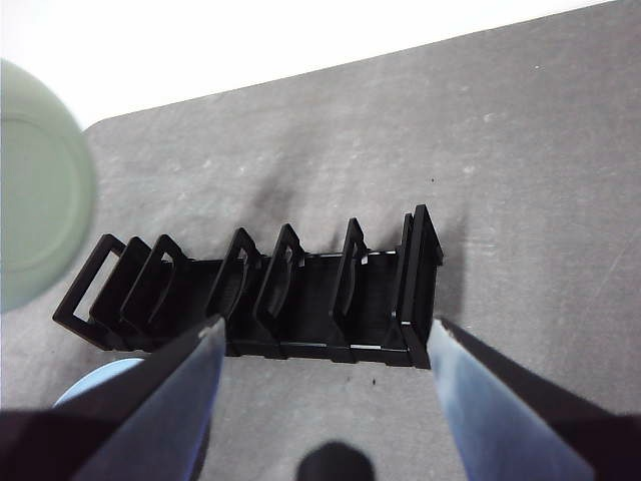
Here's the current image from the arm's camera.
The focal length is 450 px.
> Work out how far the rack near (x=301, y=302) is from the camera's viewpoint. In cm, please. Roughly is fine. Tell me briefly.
The rack near (x=301, y=302) sits 46 cm from the camera.
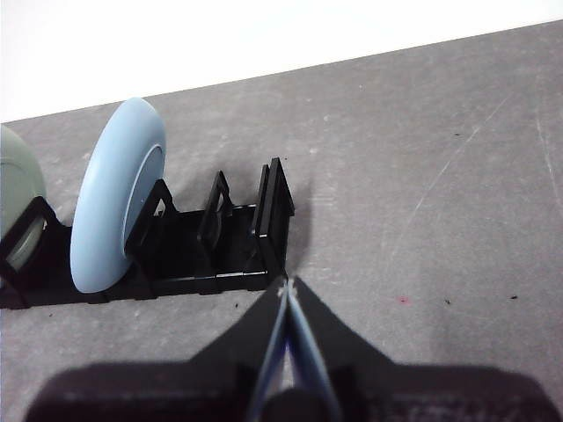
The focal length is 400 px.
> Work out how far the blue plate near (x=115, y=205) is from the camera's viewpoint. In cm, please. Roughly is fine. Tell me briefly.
The blue plate near (x=115, y=205) sits 33 cm from the camera.
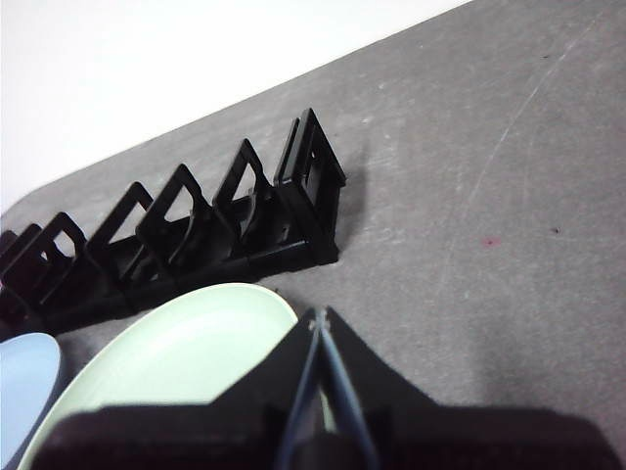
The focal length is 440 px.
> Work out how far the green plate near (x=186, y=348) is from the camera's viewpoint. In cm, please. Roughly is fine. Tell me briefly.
The green plate near (x=186, y=348) sits 33 cm from the camera.
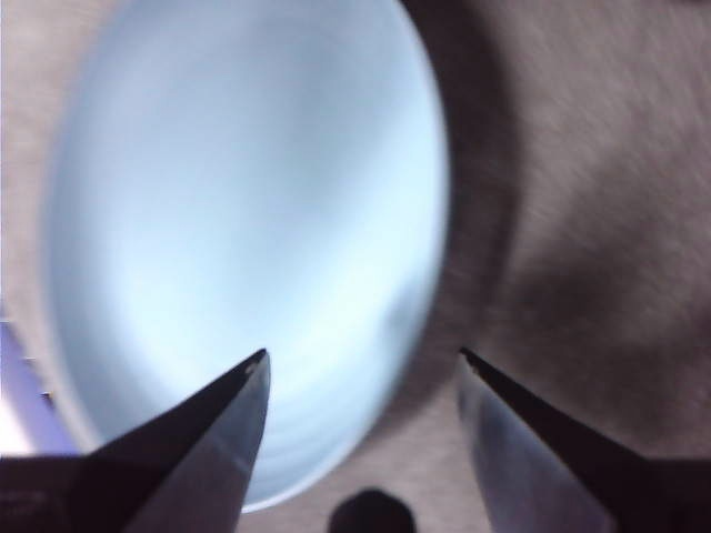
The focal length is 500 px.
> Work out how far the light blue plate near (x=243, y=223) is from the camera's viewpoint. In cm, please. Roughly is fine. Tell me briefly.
The light blue plate near (x=243, y=223) sits 20 cm from the camera.
